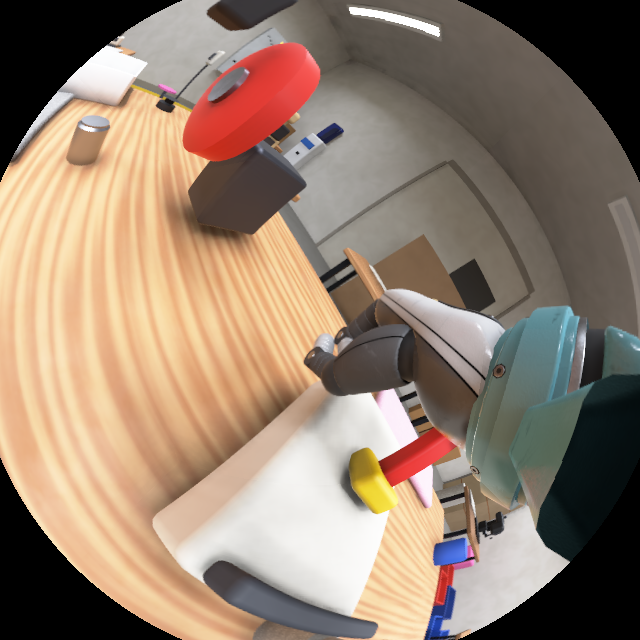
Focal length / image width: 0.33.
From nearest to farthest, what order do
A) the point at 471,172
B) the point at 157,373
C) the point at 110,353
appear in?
1. the point at 110,353
2. the point at 157,373
3. the point at 471,172

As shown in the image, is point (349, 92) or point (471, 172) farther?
point (349, 92)

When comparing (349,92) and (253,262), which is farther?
(349,92)

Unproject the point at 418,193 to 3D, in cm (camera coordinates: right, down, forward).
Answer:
(165.3, -212.3, 281.0)

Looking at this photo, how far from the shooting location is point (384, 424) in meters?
0.217

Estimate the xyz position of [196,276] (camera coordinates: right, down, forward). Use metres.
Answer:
(-0.147, -0.052, 0.217)

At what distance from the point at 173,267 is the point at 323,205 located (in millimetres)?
3969

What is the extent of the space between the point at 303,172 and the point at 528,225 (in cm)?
447.2

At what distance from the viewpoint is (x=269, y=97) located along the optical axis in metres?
0.089

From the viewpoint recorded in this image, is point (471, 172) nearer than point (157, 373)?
No

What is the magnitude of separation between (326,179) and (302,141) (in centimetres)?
109.7

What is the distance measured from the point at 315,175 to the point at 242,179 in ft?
14.016

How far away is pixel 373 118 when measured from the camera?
277.2 centimetres

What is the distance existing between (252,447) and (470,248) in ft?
12.261

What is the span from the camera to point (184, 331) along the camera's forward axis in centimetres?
17.5

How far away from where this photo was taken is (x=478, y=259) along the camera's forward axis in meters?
2.612

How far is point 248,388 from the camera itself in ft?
0.679

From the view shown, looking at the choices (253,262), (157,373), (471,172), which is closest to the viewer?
(157,373)

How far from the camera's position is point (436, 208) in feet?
9.004

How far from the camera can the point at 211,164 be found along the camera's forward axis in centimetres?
20.0

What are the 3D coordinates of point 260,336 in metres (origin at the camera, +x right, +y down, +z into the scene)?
(-0.077, 0.021, 0.264)

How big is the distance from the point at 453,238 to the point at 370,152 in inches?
87.24

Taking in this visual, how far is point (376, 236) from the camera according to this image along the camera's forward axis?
3.242 m
